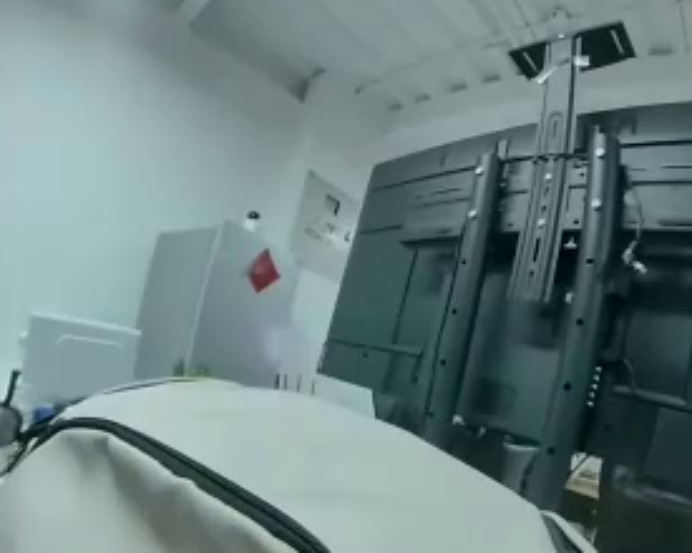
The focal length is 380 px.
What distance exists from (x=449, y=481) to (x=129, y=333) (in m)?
1.07

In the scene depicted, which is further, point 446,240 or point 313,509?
point 446,240

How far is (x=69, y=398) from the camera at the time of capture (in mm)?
841

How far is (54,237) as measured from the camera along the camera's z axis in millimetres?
1642

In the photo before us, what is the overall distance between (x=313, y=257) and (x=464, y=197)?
1704mm

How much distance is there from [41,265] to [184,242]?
73.0cm

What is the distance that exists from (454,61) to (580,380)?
2414 mm

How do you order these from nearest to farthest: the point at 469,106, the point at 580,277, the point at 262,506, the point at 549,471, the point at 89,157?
1. the point at 262,506
2. the point at 549,471
3. the point at 580,277
4. the point at 89,157
5. the point at 469,106

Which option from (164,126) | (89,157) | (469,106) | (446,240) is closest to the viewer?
(446,240)

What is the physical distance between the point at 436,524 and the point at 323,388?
2364 mm

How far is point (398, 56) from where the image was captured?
2408 mm

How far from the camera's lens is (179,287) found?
5.441ft

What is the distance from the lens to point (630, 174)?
571 mm

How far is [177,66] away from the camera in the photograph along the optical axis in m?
2.11

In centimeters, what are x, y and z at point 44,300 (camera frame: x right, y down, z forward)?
(-145.2, 3.7, 157.5)

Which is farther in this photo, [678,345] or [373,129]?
[373,129]

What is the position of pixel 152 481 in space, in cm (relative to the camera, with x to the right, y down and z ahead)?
(-7.9, 7.8, 12.6)

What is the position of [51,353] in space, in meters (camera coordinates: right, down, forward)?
(-0.765, 0.158, 0.831)

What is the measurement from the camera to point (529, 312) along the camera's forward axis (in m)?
0.67

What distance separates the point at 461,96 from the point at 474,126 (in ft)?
0.90

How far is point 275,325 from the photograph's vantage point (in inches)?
71.95

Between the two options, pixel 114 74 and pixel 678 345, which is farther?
pixel 114 74

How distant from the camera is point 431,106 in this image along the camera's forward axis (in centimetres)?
270.3
